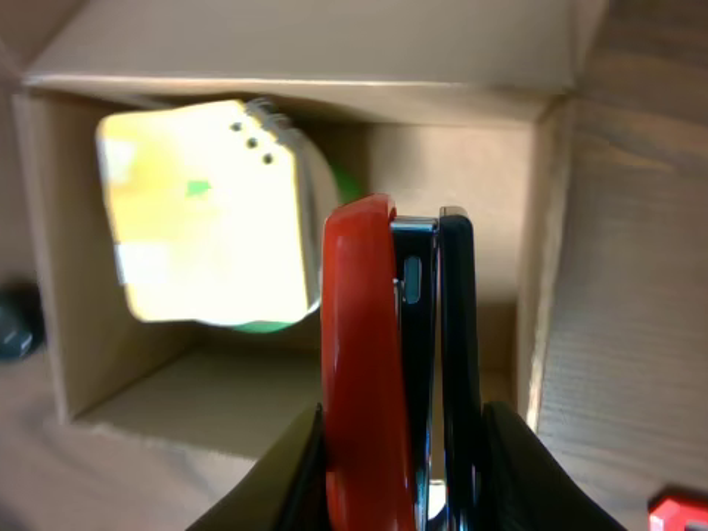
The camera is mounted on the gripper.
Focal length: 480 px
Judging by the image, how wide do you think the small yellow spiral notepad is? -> 8.5 cm
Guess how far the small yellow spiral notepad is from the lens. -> 16.9 cm
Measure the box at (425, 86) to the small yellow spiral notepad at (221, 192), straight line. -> 8.1 cm
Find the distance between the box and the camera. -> 14.8 cm
